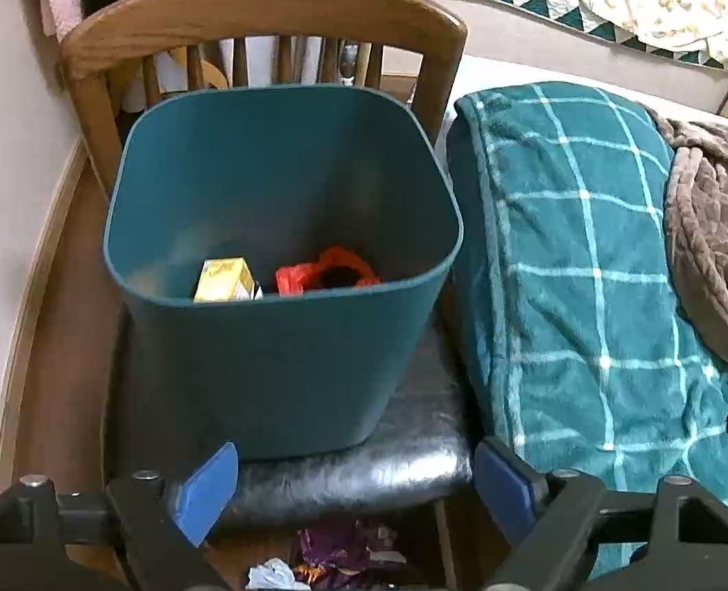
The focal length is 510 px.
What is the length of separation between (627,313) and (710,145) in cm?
40.9

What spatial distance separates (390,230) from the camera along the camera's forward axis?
17.78 inches

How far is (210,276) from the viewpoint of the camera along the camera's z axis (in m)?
0.503

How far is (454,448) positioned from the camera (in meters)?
0.546

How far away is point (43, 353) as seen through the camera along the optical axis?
999 mm

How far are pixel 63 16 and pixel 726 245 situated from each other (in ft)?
4.093

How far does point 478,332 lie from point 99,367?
2.736 feet

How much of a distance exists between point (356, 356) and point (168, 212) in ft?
0.761

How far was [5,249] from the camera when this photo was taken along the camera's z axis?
89.9 cm

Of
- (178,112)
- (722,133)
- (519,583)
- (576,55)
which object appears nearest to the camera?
(519,583)

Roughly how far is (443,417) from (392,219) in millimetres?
247

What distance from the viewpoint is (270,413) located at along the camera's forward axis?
0.397m

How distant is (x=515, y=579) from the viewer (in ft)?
0.203

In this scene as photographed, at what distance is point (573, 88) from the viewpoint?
697 mm

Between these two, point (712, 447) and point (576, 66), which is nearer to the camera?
point (712, 447)

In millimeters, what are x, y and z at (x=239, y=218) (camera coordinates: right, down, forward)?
(-123, -77, 499)

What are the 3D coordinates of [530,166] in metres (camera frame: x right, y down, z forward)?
(0.207, -0.163, 0.606)

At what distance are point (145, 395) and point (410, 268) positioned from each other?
1.084 ft

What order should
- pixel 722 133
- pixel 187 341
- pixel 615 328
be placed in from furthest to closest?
pixel 722 133 > pixel 615 328 > pixel 187 341

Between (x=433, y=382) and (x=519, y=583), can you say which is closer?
(x=519, y=583)

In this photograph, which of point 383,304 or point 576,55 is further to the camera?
point 576,55

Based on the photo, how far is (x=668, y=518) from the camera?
0.236 feet

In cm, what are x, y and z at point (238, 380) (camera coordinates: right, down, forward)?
(-8.4, 5.7, 33.7)
